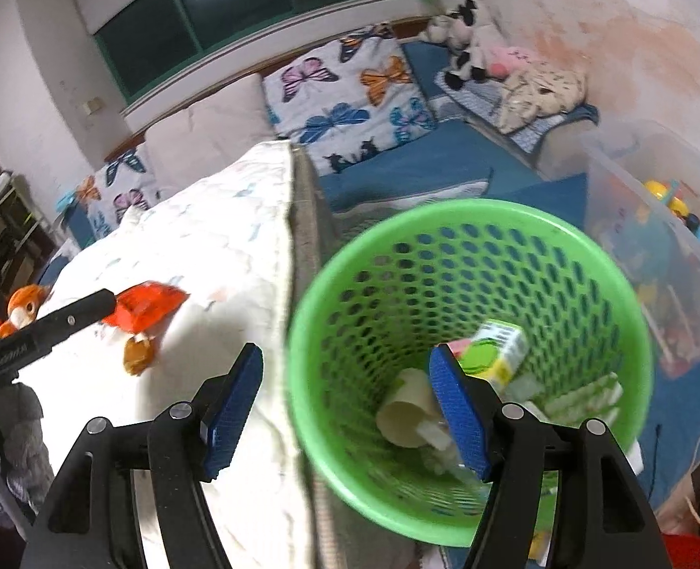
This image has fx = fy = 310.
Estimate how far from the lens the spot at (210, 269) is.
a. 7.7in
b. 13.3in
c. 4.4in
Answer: b.
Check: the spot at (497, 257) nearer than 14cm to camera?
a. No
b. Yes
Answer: a.
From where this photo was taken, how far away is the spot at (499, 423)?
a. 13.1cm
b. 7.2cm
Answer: b.
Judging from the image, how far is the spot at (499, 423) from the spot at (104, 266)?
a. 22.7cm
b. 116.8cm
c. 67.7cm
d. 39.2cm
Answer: c.
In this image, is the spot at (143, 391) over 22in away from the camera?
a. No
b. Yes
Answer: a.
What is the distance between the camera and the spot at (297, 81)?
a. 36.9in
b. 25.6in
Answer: a.
